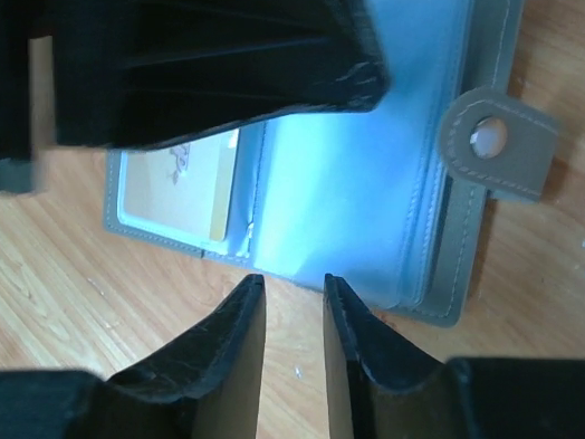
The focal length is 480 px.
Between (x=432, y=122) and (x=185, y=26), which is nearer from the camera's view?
(x=185, y=26)

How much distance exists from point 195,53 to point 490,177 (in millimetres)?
73

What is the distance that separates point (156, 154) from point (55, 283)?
0.10 meters

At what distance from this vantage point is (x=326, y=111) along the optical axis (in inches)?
5.14

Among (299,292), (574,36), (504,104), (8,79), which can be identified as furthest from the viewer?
(299,292)

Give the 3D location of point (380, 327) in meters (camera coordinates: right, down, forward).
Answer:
(0.018, 0.022, 0.098)

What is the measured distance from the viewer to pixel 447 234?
0.467ft

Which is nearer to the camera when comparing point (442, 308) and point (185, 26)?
point (185, 26)

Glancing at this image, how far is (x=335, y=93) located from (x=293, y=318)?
0.09m

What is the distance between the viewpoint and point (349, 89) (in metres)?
0.13

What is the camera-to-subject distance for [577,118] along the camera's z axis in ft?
0.44

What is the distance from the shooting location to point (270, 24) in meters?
0.10

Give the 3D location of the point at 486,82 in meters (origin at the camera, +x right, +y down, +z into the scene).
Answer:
(0.055, -0.039, 0.136)

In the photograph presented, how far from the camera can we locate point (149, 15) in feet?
0.28

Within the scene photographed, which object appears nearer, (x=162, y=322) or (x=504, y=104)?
(x=504, y=104)

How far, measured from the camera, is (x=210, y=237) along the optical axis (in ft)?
0.60

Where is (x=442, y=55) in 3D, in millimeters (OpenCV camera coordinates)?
(43, -46, 136)

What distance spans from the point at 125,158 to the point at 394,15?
12.7 centimetres

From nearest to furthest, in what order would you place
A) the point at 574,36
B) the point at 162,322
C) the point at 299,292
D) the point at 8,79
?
the point at 8,79 < the point at 574,36 < the point at 299,292 < the point at 162,322

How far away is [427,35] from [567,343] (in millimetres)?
99

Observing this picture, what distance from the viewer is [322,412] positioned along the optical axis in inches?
6.98

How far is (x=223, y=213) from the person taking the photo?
0.579 feet
